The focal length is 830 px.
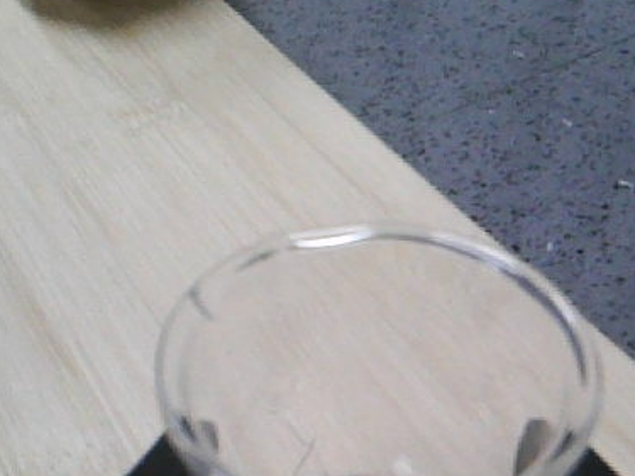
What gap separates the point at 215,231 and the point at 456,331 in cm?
6.1

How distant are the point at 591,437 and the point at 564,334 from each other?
0.100ft

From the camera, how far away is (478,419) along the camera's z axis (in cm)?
14.9

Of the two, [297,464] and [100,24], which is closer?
[297,464]

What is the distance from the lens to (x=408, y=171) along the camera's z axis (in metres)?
0.21

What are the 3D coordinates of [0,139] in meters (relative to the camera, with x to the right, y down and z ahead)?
(-0.082, -0.025, 0.224)

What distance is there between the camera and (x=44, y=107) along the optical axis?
0.23m

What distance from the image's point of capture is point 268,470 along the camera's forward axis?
13.8cm

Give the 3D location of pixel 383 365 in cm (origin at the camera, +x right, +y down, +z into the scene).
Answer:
(1.4, 2.8, 18.1)

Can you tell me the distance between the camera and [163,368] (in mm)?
151

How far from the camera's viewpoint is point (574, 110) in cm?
25.7

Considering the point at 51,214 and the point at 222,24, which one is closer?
the point at 51,214

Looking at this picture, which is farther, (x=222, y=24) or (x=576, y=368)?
(x=222, y=24)

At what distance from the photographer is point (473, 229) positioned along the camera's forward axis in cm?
19.8

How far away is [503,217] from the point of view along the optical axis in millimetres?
222

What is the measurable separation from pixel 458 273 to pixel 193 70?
0.10 metres

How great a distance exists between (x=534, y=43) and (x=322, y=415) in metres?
0.18
